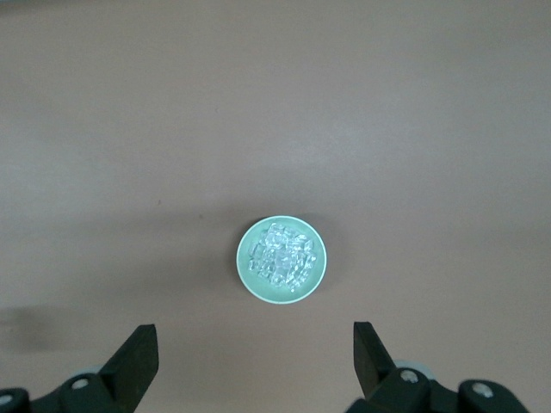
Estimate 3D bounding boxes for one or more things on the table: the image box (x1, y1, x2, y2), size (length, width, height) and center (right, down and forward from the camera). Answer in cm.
1. mint green bowl: [237, 216, 327, 305], [13.5, 13.5, 4.8], [1.0, 8.1, 52.6] cm

